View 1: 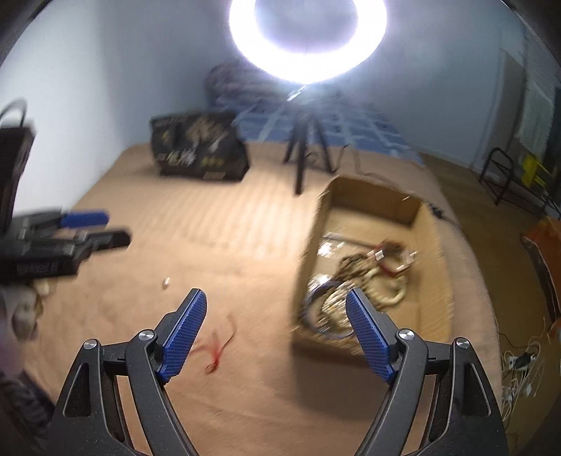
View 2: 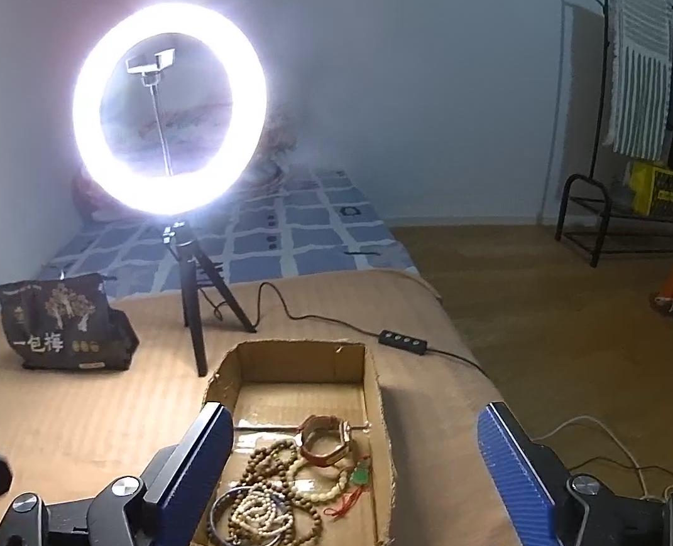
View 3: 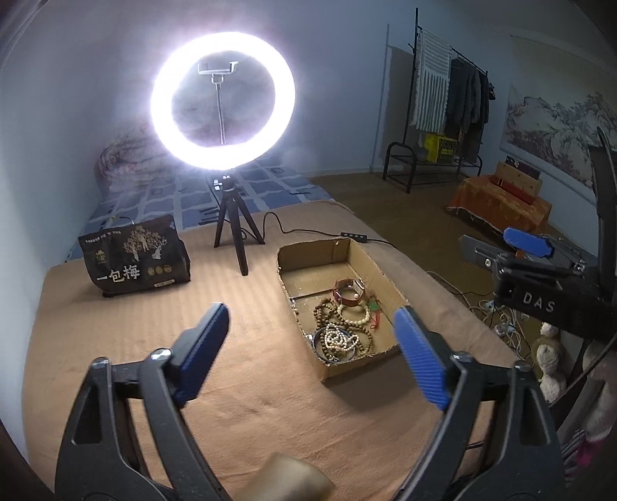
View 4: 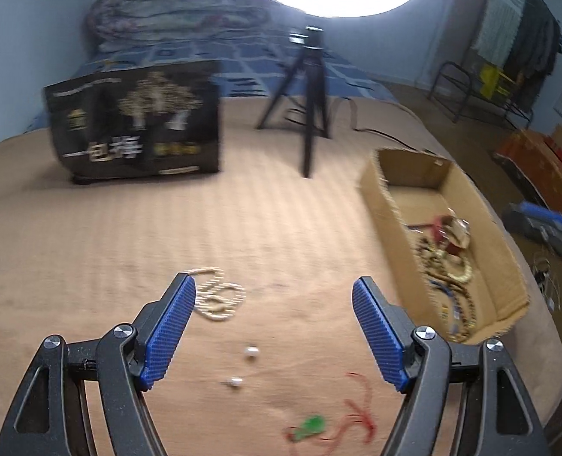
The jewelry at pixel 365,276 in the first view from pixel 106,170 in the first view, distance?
That's roughly 77.6 cm.

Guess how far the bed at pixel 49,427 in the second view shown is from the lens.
Its depth is about 38.5 cm.

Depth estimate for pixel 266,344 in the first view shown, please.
Close to 21.9 cm.

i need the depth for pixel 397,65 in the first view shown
Roughly 101.1 cm from the viewpoint.

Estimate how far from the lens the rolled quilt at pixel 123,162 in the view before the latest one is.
83.4 cm or so.

